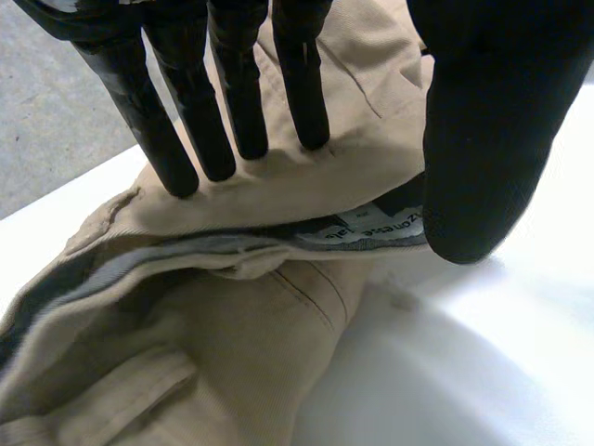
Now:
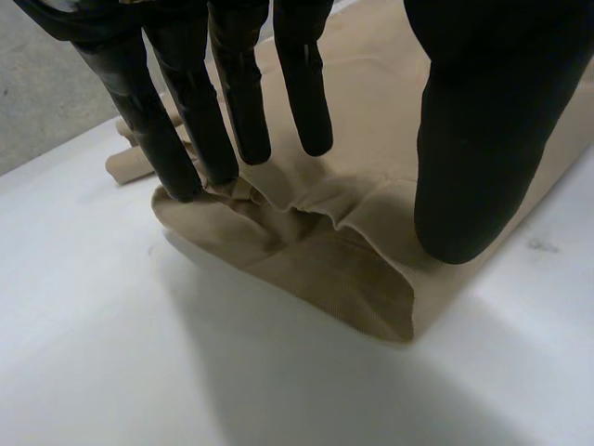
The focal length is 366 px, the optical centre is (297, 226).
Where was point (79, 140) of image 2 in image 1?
[83, 179]
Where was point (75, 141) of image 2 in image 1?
[79, 179]
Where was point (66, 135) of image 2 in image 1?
[72, 173]
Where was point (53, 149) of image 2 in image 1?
[60, 187]
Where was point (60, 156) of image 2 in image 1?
[65, 194]
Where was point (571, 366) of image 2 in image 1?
[485, 393]
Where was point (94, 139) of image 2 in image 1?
[96, 178]
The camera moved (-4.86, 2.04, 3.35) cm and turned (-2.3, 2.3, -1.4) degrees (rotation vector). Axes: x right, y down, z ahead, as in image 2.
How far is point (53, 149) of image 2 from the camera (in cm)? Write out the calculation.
In image 1: (60, 187)
Lens distortion: small
With the camera's turn undone = (60, 187) rotated by (2.3, -2.3, 1.4) degrees = (38, 165)
Shift in y = 165 - 149 = 16 px
Pixels from centre = 165 - 226 = -61 px
Depth = (focal length * move down - pixels from centre * move ahead) / shift = (366 * 2.04 - (-61) * 3.35) / 16 = (746.64 - (-204.35)) / 16 = 950.99 / 16 = 59.4 cm
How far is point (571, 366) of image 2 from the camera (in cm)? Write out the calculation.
In image 1: (485, 393)
Lens distortion: small
With the camera's turn undone = (485, 393) rotated by (2.3, -2.3, 1.4) degrees = (460, 377)
Shift in x = 460 - 571 = -111 px
Pixels from centre = 460 - 297 = 163 px
Depth = (focal length * move right - pixels from centre * move ahead) / shift = (366 * (-4.86) - 163 * 3.35) / (-111) = (-1778.76 - 546.05) / (-111) = -2324.81 / (-111) = 20.9 cm
